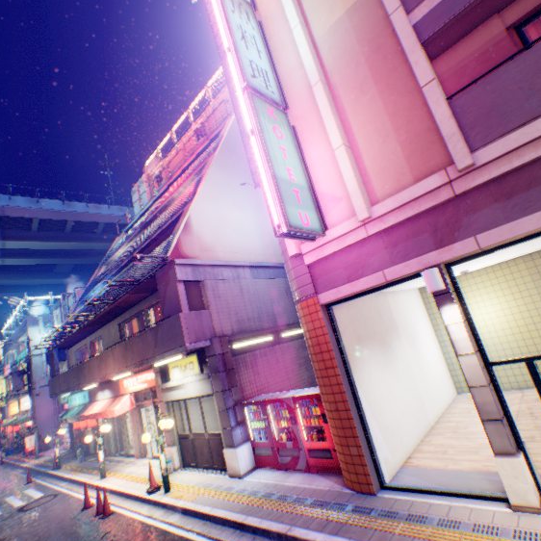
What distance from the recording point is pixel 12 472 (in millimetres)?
22787

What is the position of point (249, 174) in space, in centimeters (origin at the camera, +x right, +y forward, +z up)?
(-103, 1566, 484)

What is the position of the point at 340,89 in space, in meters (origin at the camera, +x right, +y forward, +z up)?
(1.63, 7.21, 4.21)

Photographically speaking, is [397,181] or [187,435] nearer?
[397,181]

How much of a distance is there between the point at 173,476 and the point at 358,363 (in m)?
8.58

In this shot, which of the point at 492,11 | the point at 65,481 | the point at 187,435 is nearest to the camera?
the point at 492,11

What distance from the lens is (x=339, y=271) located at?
23.7 feet

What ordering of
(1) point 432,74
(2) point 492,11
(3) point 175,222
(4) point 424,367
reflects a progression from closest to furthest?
(1) point 432,74, (2) point 492,11, (4) point 424,367, (3) point 175,222

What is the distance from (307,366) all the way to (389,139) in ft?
33.0

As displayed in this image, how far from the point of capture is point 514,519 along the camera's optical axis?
4.79 meters

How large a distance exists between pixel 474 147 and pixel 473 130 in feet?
0.98

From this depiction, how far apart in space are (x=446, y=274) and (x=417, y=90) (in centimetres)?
366

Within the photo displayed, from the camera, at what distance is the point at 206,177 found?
1332cm

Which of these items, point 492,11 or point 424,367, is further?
point 424,367

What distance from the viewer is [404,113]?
20.4 ft

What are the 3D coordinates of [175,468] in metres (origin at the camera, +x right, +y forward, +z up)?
(-3.70, 11.95, -7.73)

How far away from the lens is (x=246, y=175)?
15457mm

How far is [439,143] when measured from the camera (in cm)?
578

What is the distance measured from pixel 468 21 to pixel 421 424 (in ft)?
32.9

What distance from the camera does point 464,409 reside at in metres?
10.1

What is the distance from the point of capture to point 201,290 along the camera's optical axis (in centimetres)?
1163

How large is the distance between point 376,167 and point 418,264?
88.7 inches
